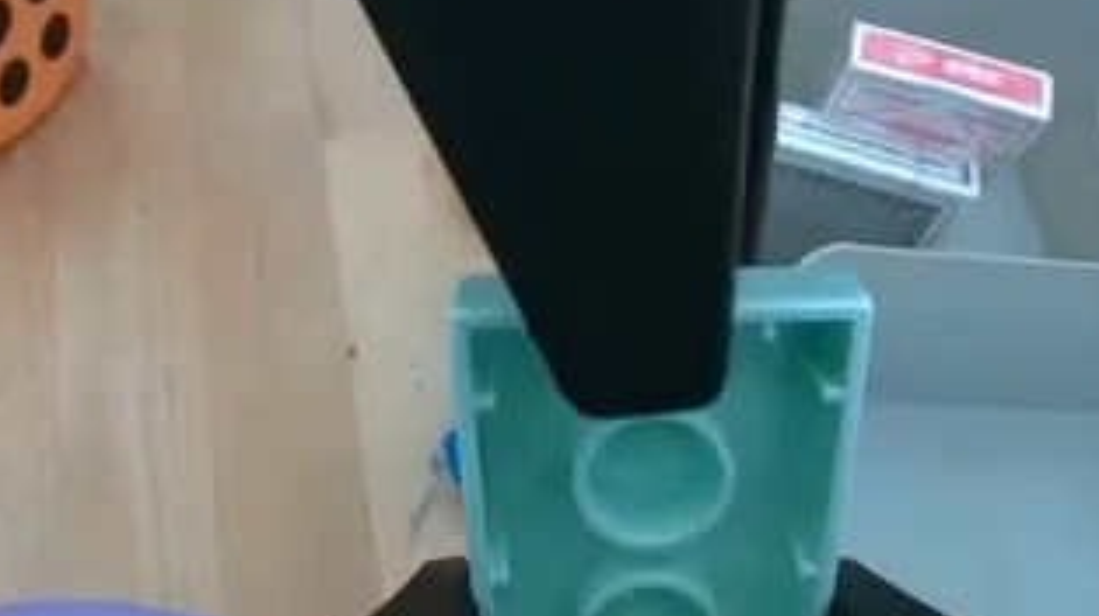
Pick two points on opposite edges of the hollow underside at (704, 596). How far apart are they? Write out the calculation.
Physical size ≈ 3.0 cm
Endpoints: (474, 596), (831, 596)
Size in the image = 831 − 474 = 357 px
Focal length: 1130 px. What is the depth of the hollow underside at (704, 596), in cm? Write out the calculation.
Distance from the camera = focal length × physical size ÷ size in the image = 1130 × 3.0 ÷ 357 = 9.5 cm
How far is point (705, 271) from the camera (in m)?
0.075
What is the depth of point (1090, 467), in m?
0.401
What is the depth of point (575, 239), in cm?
7.6
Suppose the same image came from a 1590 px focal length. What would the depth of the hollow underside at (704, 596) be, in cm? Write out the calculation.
Distance from the camera = focal length × physical size ÷ size in the image = 1590 × 3.0 ÷ 357 = 13.4 cm
